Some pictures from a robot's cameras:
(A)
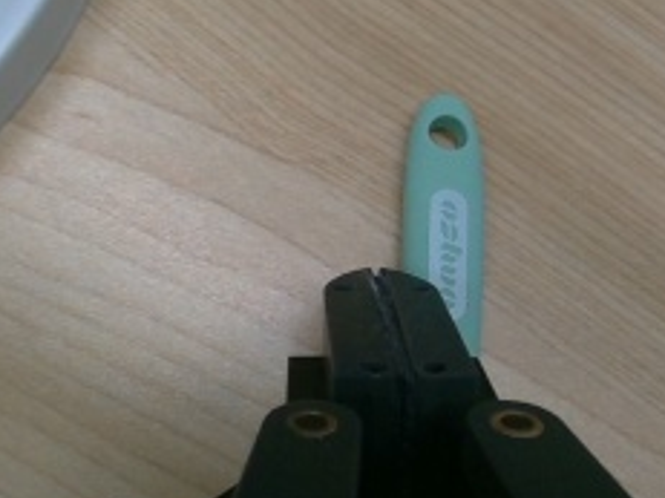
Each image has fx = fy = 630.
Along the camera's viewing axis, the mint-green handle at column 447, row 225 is 11.5 cm out.
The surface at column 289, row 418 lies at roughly 7.1 cm from the camera.
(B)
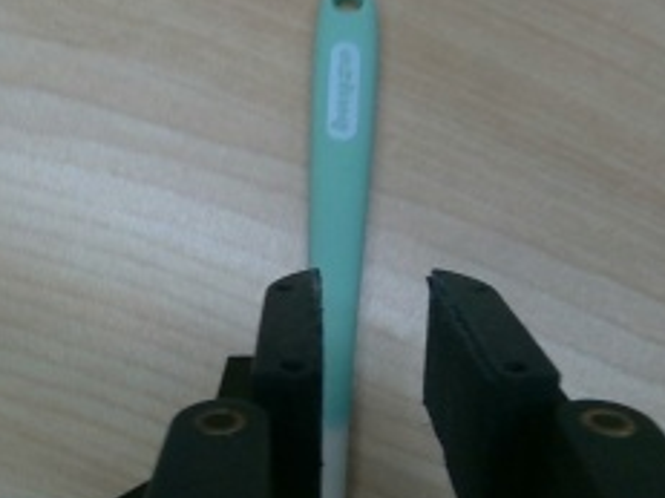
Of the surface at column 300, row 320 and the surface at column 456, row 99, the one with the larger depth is the surface at column 456, row 99.
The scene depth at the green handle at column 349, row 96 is 14.4 cm.
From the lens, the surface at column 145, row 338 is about 13.8 cm away.
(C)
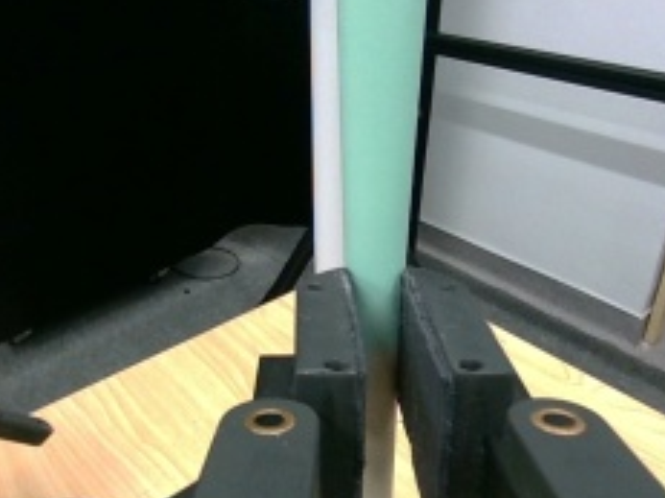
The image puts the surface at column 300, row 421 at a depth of 6.7 cm.
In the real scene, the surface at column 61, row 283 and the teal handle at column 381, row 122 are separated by 156.9 cm, point to point.
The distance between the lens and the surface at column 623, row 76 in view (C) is 109.8 cm.
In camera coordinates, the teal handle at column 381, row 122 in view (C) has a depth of 8.8 cm.
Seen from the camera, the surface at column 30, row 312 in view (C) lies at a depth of 147.4 cm.
